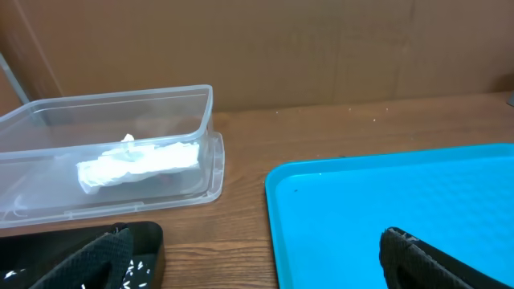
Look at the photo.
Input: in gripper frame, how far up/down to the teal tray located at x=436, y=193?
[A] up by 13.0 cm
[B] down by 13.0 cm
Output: B
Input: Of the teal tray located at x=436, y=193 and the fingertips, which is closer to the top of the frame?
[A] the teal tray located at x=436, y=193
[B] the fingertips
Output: A
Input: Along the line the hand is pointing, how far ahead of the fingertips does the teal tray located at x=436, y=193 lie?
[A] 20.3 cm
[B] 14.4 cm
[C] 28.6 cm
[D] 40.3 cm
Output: A
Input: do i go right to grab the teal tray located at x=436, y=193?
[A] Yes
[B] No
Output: A
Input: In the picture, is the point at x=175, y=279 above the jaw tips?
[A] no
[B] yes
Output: A
